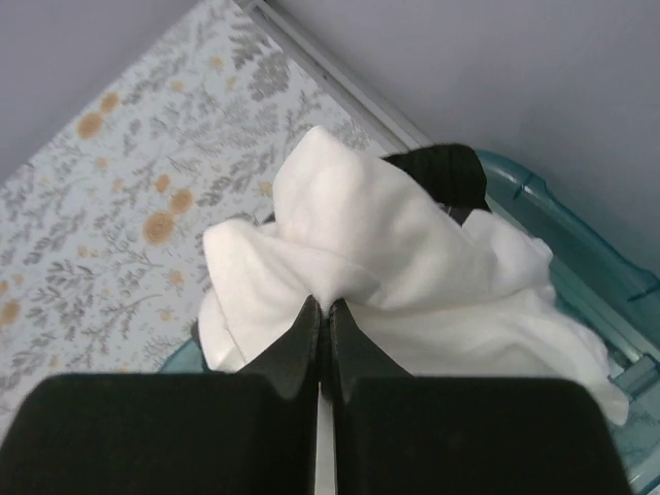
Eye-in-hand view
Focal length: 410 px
- Find the distance between the spot at pixel (599, 158) and the camera. Answer in cm.
- Roughly 22.5cm from the viewpoint.
- For this image, is the camera closer to the spot at pixel (238, 31) or not, when compared with the spot at pixel (353, 58)? Yes or no?
- No
- Check the photo: how much farther is the spot at pixel (27, 136) than the spot at pixel (645, 85)? Answer in cm.
- The spot at pixel (27, 136) is farther by 37.3cm.
- what is distance of the spot at pixel (167, 133) to the camera
Answer in cm.
- Looks like 49.4cm.
- What's the camera's distance to the spot at pixel (288, 31)? Answer in cm.
- Somewhere near 48.5cm.
